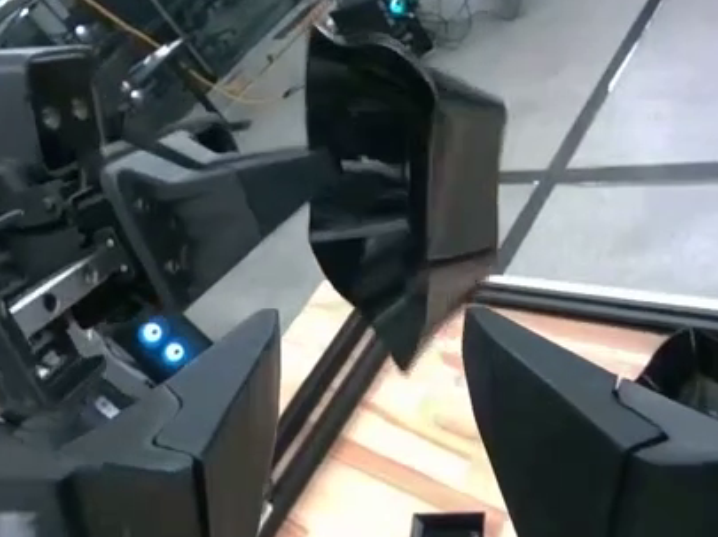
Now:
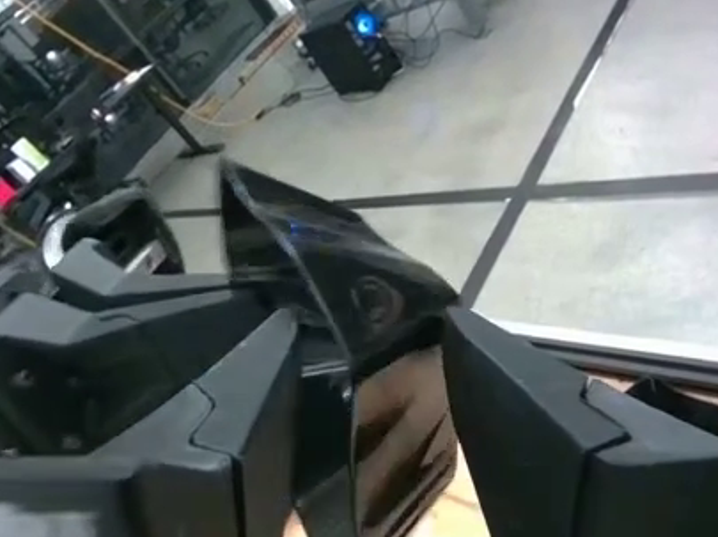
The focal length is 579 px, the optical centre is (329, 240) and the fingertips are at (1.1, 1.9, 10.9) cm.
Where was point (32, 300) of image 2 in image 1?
[147, 155]
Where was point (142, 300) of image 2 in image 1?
[235, 161]
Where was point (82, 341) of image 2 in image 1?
[187, 182]
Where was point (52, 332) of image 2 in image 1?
[162, 174]
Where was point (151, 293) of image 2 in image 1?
[242, 157]
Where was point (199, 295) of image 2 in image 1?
[283, 154]
